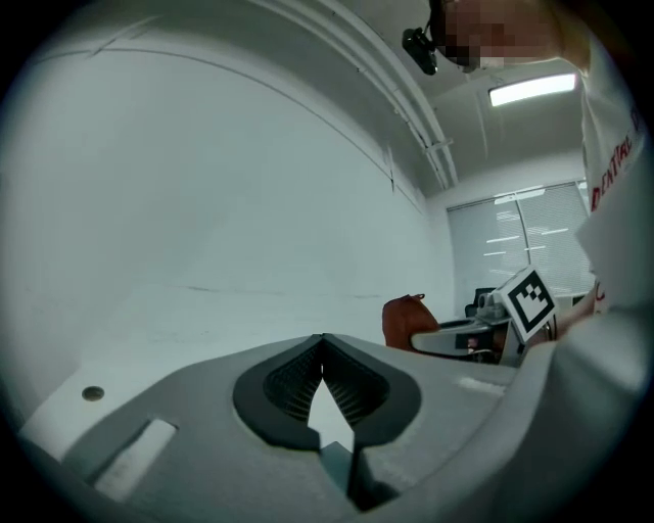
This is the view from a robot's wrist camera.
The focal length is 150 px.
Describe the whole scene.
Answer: A gripper with dark, ridged fingers fills the bottom of a wide fisheye view, with a large plain white wall behind it. On the right, a person in a white top with red lettering is beside a second device with a marker cube, which is next to a reddish-brown object. Pipes run along the upper wall, and there is a window with blinds in the background.
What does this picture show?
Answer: A fisheye view past a grey and black gripper shows a white-walled room, with a person at the right beside another device carrying a black-and-white square marker.
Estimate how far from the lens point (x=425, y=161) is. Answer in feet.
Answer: about 7.7 feet
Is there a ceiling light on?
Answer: Yes, a bright rectangular one.
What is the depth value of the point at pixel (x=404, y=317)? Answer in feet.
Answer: about 0.7 feet
